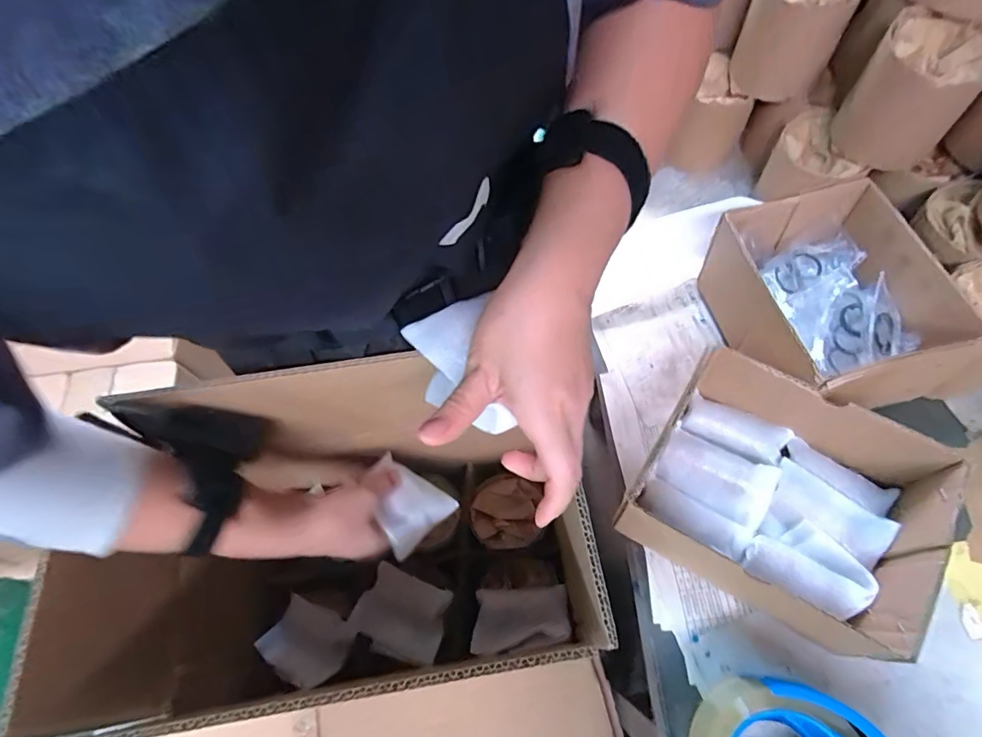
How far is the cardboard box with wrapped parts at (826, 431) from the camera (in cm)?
37.9
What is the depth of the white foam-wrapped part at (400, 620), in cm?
49.8
